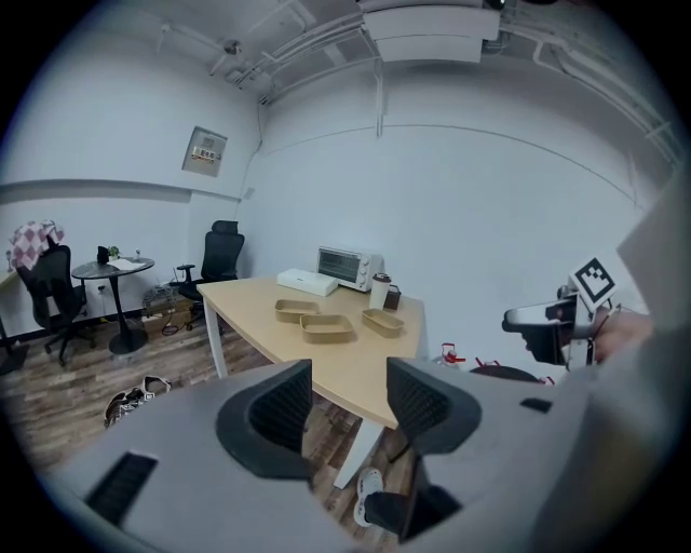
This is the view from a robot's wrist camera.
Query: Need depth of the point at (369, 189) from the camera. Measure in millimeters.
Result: 1224mm
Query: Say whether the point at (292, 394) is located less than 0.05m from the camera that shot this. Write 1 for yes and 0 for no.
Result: 0
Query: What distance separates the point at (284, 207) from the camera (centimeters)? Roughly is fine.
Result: 168cm
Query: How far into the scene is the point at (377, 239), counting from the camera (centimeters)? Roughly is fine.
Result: 124cm
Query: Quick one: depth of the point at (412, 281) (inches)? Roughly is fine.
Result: 45in
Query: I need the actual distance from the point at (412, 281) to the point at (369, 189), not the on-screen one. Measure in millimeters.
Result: 806mm
